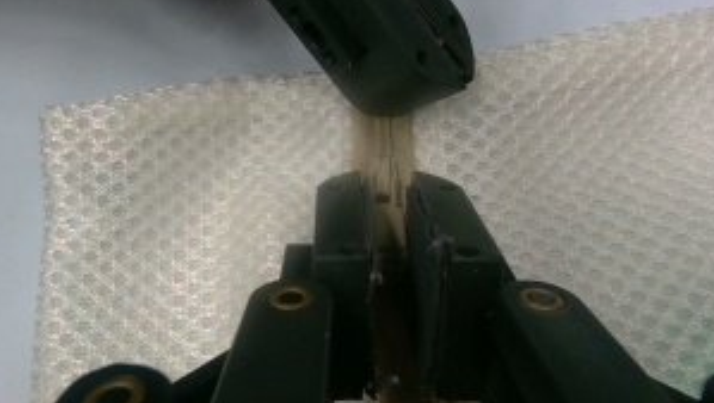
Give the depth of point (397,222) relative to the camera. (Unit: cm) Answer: about 9.7 centimeters
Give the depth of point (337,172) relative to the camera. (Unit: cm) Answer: about 11.1 centimeters
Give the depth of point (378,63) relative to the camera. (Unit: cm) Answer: about 9.8 centimeters
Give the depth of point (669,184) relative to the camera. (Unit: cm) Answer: about 11.7 centimeters
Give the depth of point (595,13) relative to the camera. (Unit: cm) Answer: about 13.2 centimeters
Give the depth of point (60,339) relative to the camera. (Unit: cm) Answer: about 11.0 centimeters
